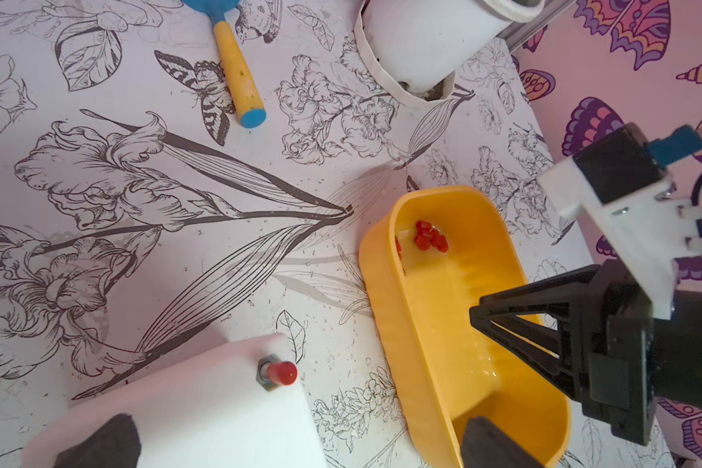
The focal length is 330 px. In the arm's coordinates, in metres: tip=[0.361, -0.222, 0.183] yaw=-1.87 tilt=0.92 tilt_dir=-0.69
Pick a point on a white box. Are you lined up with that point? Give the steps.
White box: pixel (213, 444)
Going straight down, the gripper lands at: (239, 417)
Offset right in the picture ≈ -0.011 m
Offset up in the picture ≈ -0.010 m
Picture right, in the arm's axes = (cos(yaw), sin(yaw)) = (cos(-1.87), sin(-1.87)) = (-0.295, -0.956)
Picture up, in the arm's axes = (-sin(yaw), cos(yaw)) = (0.956, -0.295)
Move = offset right × picture right + offset up × picture up = -0.011 × (-0.295, -0.956) + (-0.010) × (0.956, -0.295) = (-0.006, 0.013) m
New position = tip + move = (0.361, -0.222) + (-0.006, 0.013) = (0.355, -0.209) m
Length of the move = √((-0.006)² + 0.013²) = 0.014 m
Lined up (within 0.02 m)? 0.014 < 0.02, so yes
